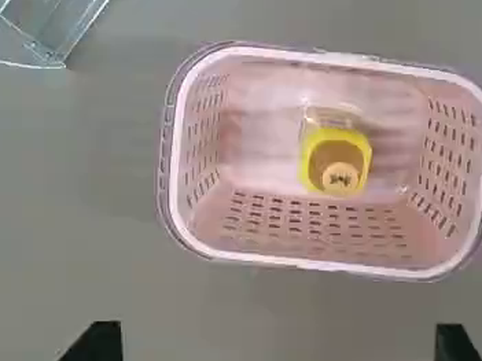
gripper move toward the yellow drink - Right: 2 cm, up: 1 cm, forward: 31 cm
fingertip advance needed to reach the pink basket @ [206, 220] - 36 cm
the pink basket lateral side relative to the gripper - Left
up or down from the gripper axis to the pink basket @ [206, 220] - Down
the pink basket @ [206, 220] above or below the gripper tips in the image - Above
